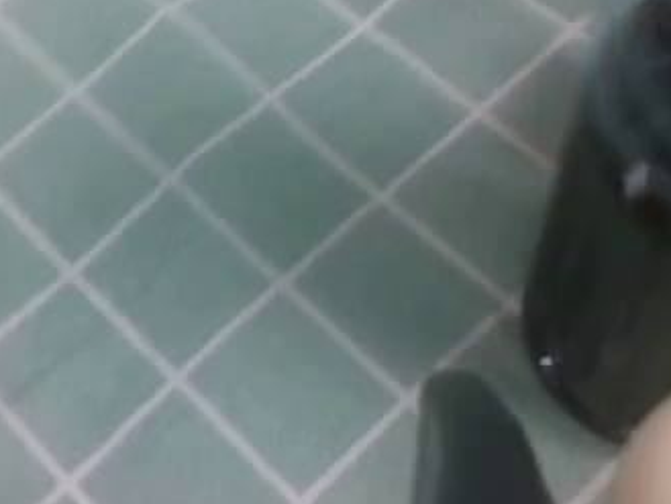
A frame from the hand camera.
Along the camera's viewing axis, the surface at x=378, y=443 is 28.3 cm out.
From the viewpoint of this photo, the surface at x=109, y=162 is 31.2 cm away.
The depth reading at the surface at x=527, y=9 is 32.7 cm.
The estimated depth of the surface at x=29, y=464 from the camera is 28.2 cm.
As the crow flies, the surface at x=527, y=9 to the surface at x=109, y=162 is 11.5 cm.
